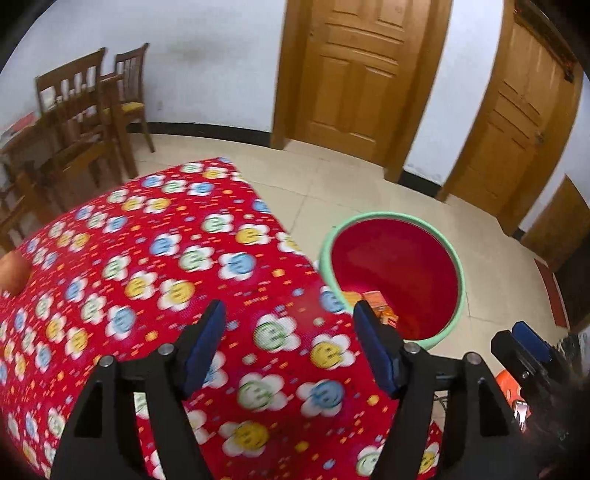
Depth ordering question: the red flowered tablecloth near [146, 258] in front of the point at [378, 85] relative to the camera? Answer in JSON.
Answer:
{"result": true}
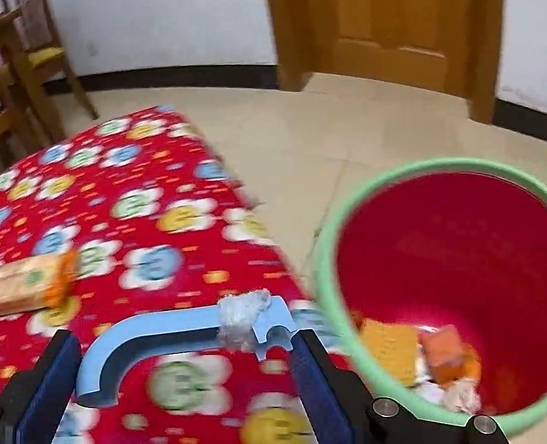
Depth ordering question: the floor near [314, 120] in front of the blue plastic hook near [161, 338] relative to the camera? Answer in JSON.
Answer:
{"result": false}
